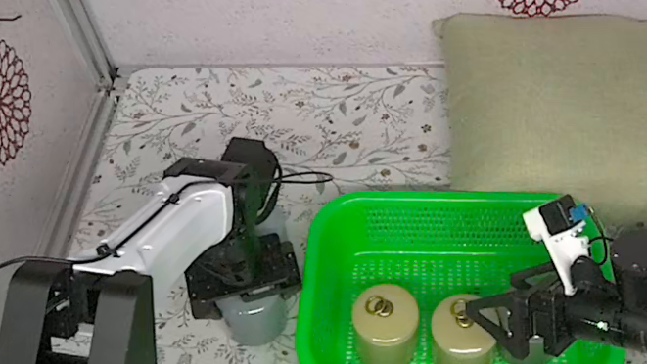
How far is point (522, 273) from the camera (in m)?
0.834
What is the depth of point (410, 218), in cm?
97.4
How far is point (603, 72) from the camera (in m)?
1.058
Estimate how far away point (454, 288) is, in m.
0.982
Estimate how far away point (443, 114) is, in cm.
117.5
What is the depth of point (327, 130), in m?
1.158
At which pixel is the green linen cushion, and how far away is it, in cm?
(610, 109), 100.9 cm
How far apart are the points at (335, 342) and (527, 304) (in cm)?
32.8
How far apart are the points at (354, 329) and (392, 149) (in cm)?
35.8
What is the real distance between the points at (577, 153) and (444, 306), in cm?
27.9
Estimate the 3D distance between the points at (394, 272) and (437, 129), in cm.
25.9
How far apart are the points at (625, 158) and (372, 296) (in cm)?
38.5
